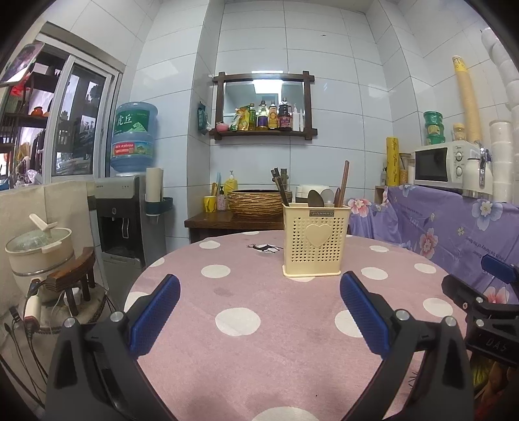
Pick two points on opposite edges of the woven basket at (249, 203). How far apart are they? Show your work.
True span ≈ 14.9 cm
Edge pixels: (255, 189), (255, 218)
Span in pixels = 218 - 189 = 29 px
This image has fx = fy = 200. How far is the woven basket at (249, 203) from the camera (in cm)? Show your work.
Depth = focal length × true span / span in pixels = 200 × 14.9 / 29 = 102.8 cm
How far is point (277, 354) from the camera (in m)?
0.203
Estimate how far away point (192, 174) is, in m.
1.121
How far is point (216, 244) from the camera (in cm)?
63.3
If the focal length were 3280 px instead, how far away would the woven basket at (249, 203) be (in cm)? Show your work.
Depth = focal length × true span / span in pixels = 3280 × 14.9 / 29 = 1685.2 cm
